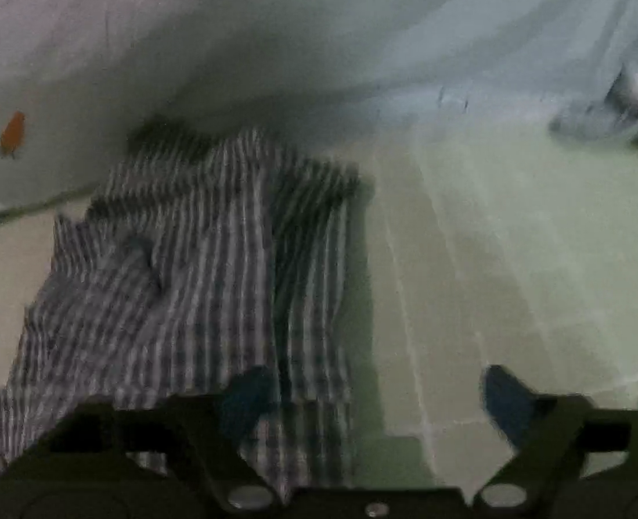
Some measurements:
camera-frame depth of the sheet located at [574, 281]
0.235 metres

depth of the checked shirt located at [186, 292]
0.225 metres

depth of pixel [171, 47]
0.308 metres

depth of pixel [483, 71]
0.360 metres

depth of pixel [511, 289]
0.242 metres

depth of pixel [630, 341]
0.196 metres

